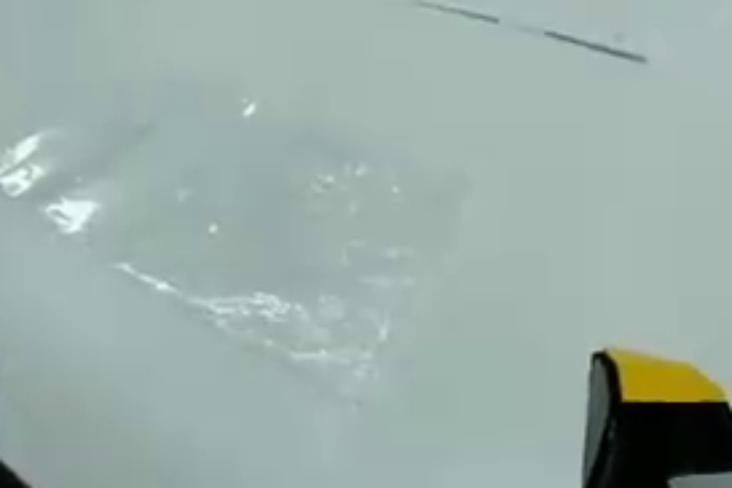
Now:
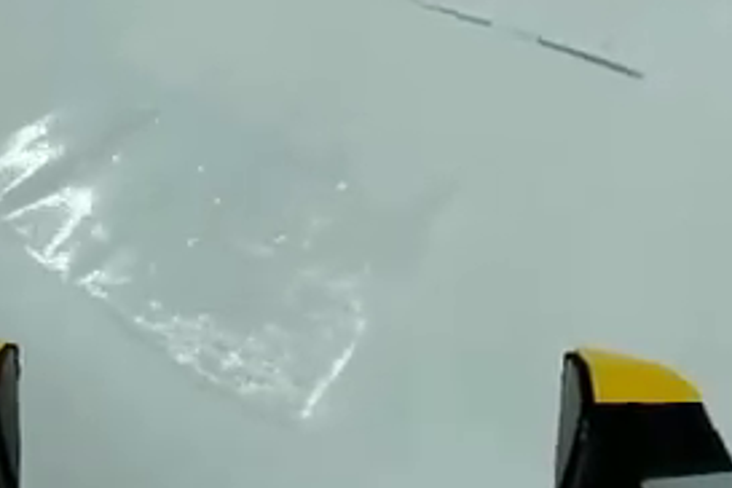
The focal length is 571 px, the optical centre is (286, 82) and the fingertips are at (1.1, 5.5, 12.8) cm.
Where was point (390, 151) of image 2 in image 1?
[407, 141]
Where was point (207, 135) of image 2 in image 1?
[225, 131]
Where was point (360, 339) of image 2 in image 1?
[394, 322]
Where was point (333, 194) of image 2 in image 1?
[354, 181]
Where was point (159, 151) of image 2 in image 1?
[177, 147]
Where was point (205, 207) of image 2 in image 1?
[225, 198]
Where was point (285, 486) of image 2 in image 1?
[332, 467]
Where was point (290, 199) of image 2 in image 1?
[310, 188]
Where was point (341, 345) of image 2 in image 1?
[377, 327]
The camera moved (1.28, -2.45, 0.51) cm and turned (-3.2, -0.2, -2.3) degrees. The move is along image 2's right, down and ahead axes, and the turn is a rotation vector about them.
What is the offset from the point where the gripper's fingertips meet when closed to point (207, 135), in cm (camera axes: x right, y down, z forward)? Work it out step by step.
Same point in image 1: (225, 131)
Lens distortion: small
Without the rotation = (225, 131) rotated by (3.2, 0.2, 2.3) degrees = (226, 97)
Disparity in y = 97 − 135 = -38 px
Pixels from centre = 97 − 82 = 15 px
Depth = (focal length × move down − pixels from centre × move ahead) ÷ disparity = (571 × (-2.45) − 15 × 0.51) ÷ (-38) = (-1398.95 − 7.65) ÷ (-38) = -1406.6 ÷ (-38) = 37.0 cm
Right of the camera = (x − centre x) × depth ÷ focal length = (207 − 286) × 37.0 ÷ 571 = -5.1 cm
Down from the camera = (y − centre y) × depth ÷ focal length = (135 − 82) × 37.0 ÷ 571 = 3.4 cm
Offset = (right, down, depth) − fingertips = (-5.1, 3.4, 37.0) − (1.1, 5.5, 12.8) = (-6.2, -2.1, 24.2) cm
Between the fingers? no
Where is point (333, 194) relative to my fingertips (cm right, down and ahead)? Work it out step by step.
Same point in image 1: (354, 181)
Lens distortion: small
Without the rotation = (354, 181) rotated by (3.2, 0.2, 2.3) degrees = (352, 151)
Disparity in y = 151 − 194 = -43 px
Pixels from centre = 151 − 82 = 69 px
Depth = (focal length × move down − pixels from centre × move ahead) ÷ disparity = (571 × (-2.45) − 69 × 0.51) ÷ (-43) = (-1398.95 − 35.19) ÷ (-43) = -1434.14 ÷ (-43) = 33.4 cm
Right of the camera = (x − centre x) × depth ÷ focal length = (333 − 286) × 33.4 ÷ 571 = 2.7 cm
Down from the camera = (y − centre y) × depth ÷ focal length = (194 − 82) × 33.4 ÷ 571 = 6.6 cm
Offset = (right, down, depth) − fingertips = (2.7, 6.6, 33.4) − (1.1, 5.5, 12.8) = (1.6, 1.1, 20.6) cm
Between the fingers? no
